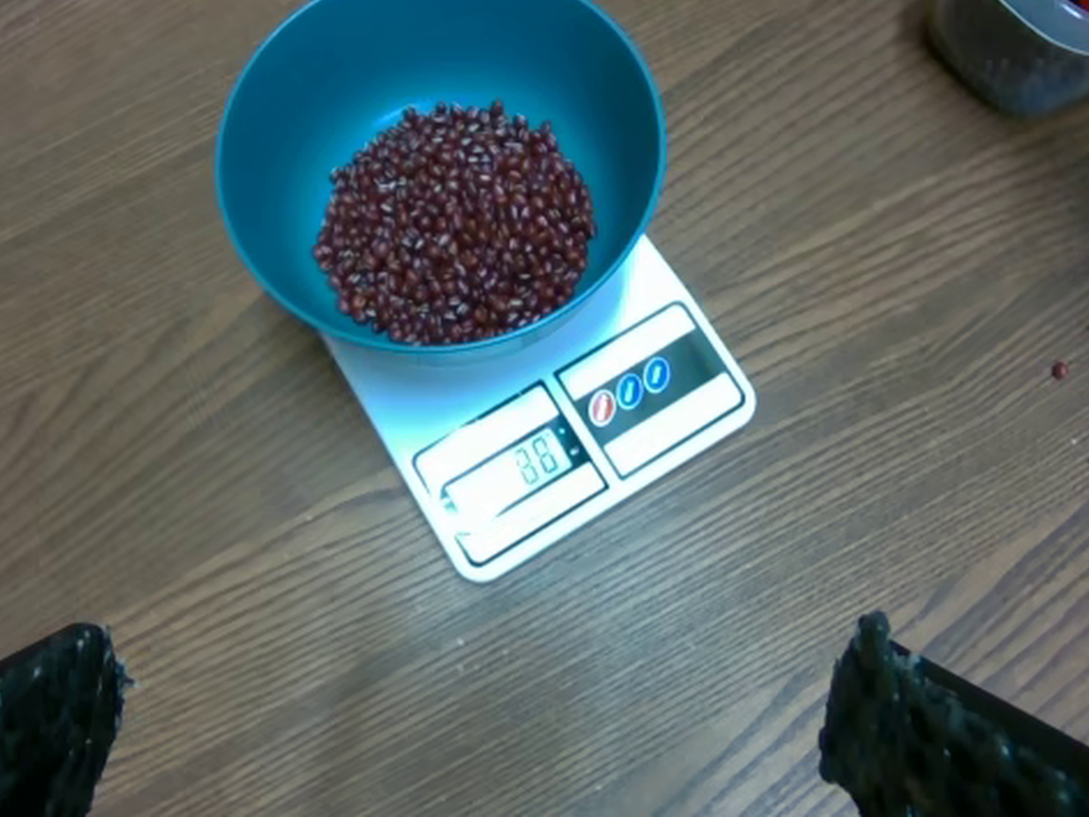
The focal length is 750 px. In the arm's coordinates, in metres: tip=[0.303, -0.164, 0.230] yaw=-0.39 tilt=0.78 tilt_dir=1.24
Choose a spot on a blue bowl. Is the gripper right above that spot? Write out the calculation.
Blue bowl: at (264, 146)
Spot straight below the gripper: (509, 658)
Offset right in the image ≈ -0.099 m
Offset up in the image ≈ 0.195 m
Image right, in the arm's axes = (cos(yaw), sin(yaw)) = (cos(-0.39), sin(-0.39)) = (0.925, -0.380)
Image up, in the arm's axes = (-sin(yaw), cos(yaw)) = (0.380, 0.925)
Move = offset right · image right + offset up · image up = -0.099 · (0.925, -0.380) + 0.195 · (0.380, 0.925) = (-0.017, 0.218) m
Target = tip + move = (0.303, -0.164) + (-0.017, 0.218) = (0.286, 0.054) m
Distance to move = √((-0.017)² + 0.218²) = 0.219 m
Lined up (within 0.02 m)? 0.219 ≥ 0.02, so no
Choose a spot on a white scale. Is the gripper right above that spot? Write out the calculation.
White scale: at (670, 381)
Spot straight below the gripper: (509, 658)
Offset right in the image ≈ 0.071 m
Offset up in the image ≈ 0.117 m
Image right, in the arm's axes = (cos(yaw), sin(yaw)) = (cos(-0.39), sin(-0.39)) = (0.925, -0.380)
Image up, in the arm's axes = (-sin(yaw), cos(yaw)) = (0.380, 0.925)
Move = offset right · image right + offset up · image up = 0.071 · (0.925, -0.380) + 0.117 · (0.380, 0.925) = (0.110, 0.081) m
Target = tip + move = (0.303, -0.164) + (0.110, 0.081) = (0.413, -0.083) m
Distance to move = √(0.110² + 0.081²) = 0.137 m
Lined up (within 0.02 m)? 0.137 ≥ 0.02, so no
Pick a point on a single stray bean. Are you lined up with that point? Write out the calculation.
Single stray bean: at (1060, 372)
Spot straight below the gripper: (509, 658)
Offset right in the image ≈ 0.253 m
Offset up in the image ≈ 0.127 m
Image right, in the arm's axes = (cos(yaw), sin(yaw)) = (cos(-0.39), sin(-0.39)) = (0.925, -0.380)
Image up, in the arm's axes = (-sin(yaw), cos(yaw)) = (0.380, 0.925)
Move = offset right · image right + offset up · image up = 0.253 · (0.925, -0.380) + 0.127 · (0.380, 0.925) = (0.282, 0.021) m
Target = tip + move = (0.303, -0.164) + (0.282, 0.021) = (0.585, -0.143) m
Distance to move = √(0.282² + 0.021²) = 0.283 m
Lined up (within 0.02 m)? 0.283 ≥ 0.02, so no
